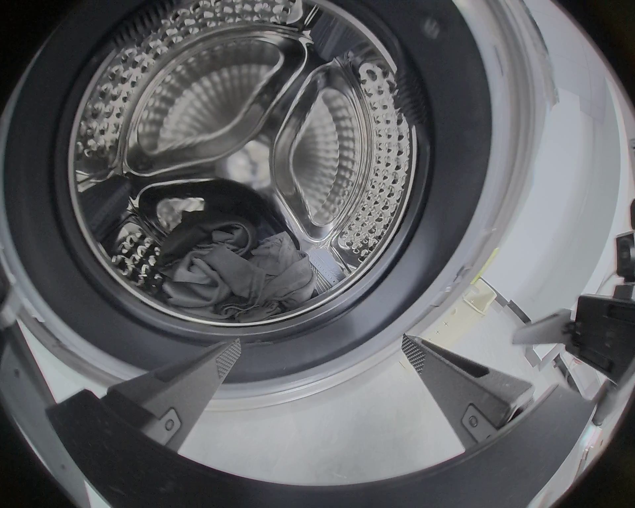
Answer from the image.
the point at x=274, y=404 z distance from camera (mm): 185
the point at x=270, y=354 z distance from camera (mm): 167
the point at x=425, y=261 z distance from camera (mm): 134
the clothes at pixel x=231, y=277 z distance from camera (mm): 196
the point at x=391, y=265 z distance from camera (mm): 168
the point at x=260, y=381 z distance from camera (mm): 141
